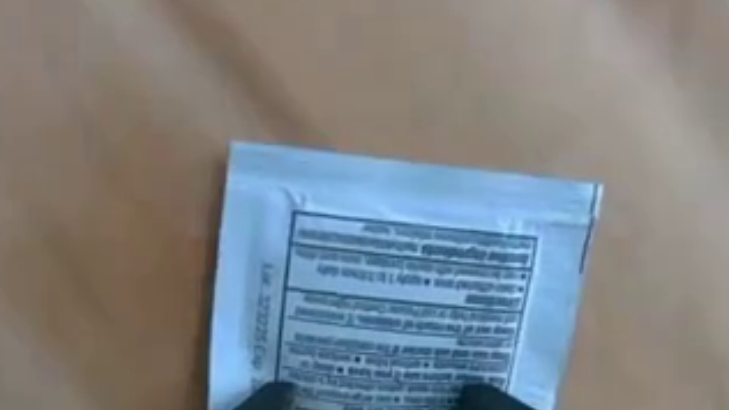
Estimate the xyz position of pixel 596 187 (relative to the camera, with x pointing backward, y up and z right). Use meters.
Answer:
(-0.107, 0.002, 0.032)

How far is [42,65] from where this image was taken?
3.61 inches

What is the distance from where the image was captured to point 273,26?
0.096 m

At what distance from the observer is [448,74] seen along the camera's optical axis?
10.1 centimetres

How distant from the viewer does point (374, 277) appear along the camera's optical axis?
10.3cm

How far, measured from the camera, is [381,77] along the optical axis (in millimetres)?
99

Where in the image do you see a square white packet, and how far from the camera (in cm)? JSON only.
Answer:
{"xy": [397, 330], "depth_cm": 10.5}

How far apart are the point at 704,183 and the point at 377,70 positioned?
0.163 feet

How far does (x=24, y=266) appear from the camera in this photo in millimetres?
95

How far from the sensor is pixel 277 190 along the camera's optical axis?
10.0 centimetres

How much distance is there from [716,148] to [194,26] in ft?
0.239

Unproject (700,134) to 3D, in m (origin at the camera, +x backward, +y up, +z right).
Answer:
(-0.108, 0.009, 0.046)

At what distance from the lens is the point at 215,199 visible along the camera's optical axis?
98 millimetres

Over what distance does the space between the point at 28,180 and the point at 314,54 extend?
4.0 cm

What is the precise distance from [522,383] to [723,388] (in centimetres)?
3.2
